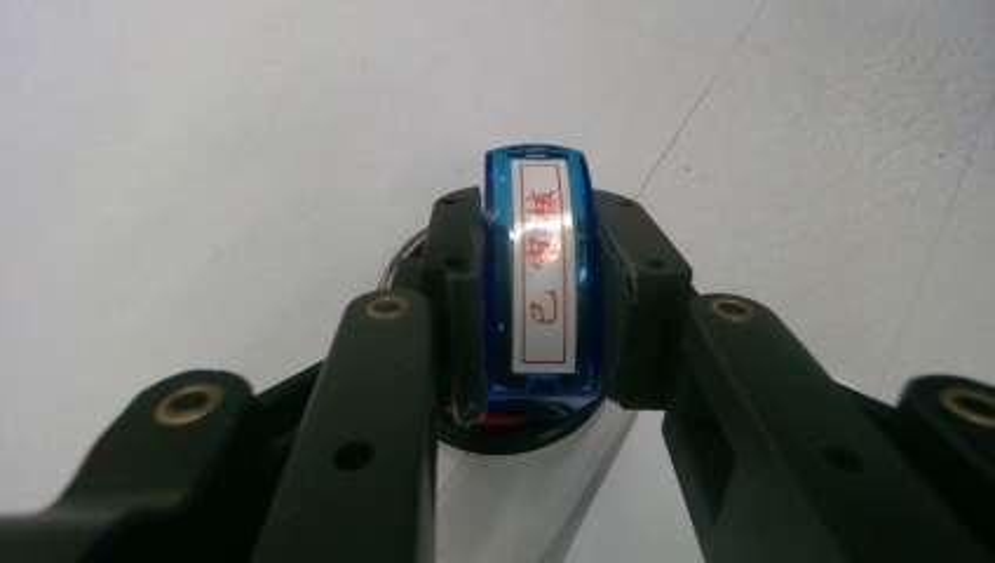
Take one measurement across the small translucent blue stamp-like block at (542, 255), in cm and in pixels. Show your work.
Real size ≈ 5.7 cm
Endpoints: (542, 146), (542, 416)
Size in pixels = 416 − 146 = 270 px
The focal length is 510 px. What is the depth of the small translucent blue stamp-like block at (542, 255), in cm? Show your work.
Distance = focal length × real size ÷ size in pixels = 510 × 5.7 ÷ 270 = 10.8 cm
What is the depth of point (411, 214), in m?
0.160
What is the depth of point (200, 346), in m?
0.142
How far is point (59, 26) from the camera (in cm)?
17.6
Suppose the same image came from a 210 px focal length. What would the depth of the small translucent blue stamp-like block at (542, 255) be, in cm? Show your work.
Distance = focal length × real size ÷ size in pixels = 210 × 5.7 ÷ 270 = 4.4 cm
